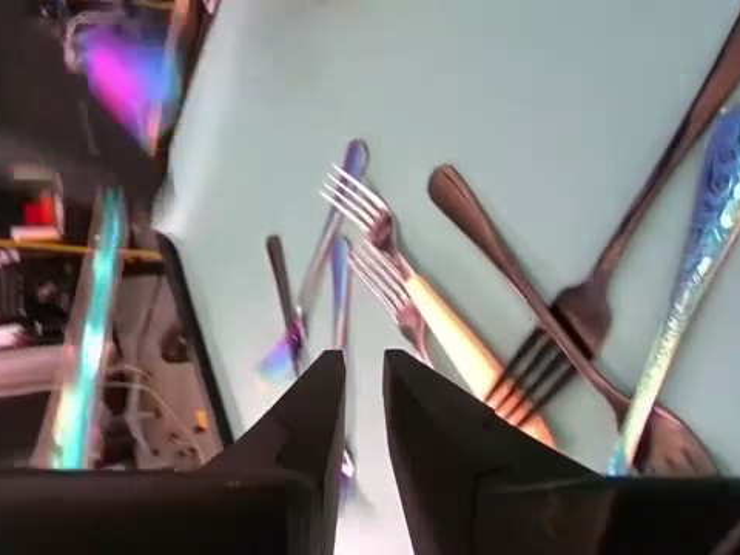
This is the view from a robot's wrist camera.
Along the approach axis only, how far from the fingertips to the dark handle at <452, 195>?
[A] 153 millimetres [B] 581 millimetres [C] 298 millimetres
[A] 153 millimetres
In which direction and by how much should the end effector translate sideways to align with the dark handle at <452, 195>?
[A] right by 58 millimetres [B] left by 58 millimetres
[A] right by 58 millimetres
